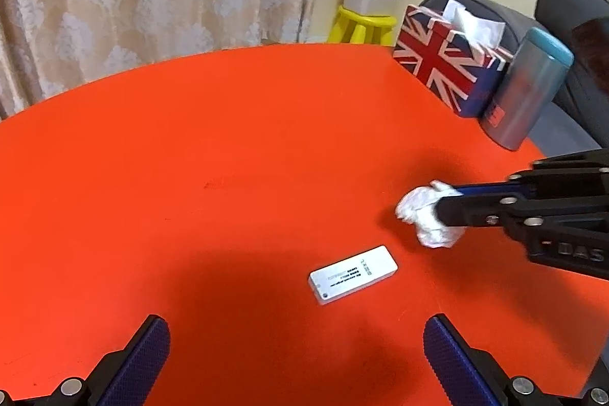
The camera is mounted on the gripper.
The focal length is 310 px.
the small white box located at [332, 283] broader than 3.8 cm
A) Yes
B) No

B

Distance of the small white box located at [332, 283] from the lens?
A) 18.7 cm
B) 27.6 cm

A

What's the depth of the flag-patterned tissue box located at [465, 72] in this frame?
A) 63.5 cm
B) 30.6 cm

B

